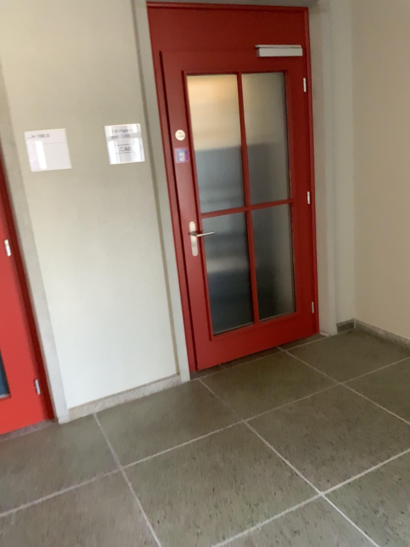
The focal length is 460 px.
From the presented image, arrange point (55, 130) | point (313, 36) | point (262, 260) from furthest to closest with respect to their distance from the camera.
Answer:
point (262, 260) > point (313, 36) > point (55, 130)

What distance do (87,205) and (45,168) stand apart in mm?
306

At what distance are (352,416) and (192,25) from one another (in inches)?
98.7

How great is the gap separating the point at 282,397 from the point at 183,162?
5.25 feet

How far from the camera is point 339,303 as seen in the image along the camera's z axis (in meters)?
3.69

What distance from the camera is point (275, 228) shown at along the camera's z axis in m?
3.82

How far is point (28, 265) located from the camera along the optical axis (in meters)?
2.60

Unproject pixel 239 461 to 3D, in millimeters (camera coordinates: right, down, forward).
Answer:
(176, 971, 2297)

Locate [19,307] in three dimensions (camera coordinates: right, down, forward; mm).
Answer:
(-1078, 234, 2674)

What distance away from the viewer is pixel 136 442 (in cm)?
253

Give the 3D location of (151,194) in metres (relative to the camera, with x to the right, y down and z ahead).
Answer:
(-0.32, -0.45, 2.83)

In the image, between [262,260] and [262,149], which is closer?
[262,149]

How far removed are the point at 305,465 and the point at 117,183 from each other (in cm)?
184

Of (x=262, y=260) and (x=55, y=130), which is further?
(x=262, y=260)

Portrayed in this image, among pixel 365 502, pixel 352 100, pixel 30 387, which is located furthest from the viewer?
pixel 352 100

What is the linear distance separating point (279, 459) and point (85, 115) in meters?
2.11

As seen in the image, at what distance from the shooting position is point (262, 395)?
2.87 metres

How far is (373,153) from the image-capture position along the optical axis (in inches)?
129

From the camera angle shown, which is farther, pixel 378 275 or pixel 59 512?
pixel 378 275

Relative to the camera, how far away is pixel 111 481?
2246 millimetres

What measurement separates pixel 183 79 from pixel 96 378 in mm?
1950

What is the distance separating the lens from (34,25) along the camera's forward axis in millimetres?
2379

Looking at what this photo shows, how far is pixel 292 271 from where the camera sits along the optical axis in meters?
3.62
